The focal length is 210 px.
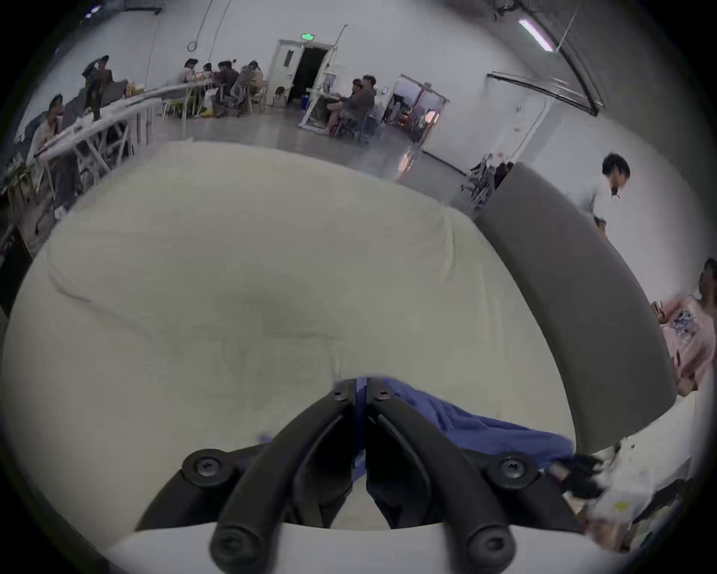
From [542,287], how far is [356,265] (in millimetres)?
896

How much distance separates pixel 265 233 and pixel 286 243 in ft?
0.207

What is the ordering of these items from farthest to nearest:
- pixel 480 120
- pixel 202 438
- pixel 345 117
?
pixel 480 120, pixel 345 117, pixel 202 438

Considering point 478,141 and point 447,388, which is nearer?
point 447,388

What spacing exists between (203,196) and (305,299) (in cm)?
46.0

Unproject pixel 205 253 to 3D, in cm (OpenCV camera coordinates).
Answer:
(-33.0, -7.3, 37.7)

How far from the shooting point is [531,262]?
2.691 feet

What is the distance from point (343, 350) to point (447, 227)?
81.9 cm

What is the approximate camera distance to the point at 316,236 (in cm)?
53.8

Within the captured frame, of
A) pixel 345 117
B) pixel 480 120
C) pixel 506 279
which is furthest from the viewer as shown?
pixel 480 120

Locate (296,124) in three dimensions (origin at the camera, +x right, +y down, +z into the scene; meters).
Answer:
(-1.227, -3.231, 3.285)

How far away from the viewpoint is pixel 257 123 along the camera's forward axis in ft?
8.890

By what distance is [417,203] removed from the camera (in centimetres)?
97.9

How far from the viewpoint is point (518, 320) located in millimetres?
680

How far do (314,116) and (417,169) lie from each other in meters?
2.347

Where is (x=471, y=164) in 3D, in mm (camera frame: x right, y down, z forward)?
(4092, -4490, 6226)

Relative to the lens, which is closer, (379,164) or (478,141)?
(379,164)

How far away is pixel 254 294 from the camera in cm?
37.1

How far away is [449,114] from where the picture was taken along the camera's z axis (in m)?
4.868

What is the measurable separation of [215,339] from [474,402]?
0.537 meters

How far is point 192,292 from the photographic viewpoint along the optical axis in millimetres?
319

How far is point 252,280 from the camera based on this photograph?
1.272ft

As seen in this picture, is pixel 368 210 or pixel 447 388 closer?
pixel 447 388
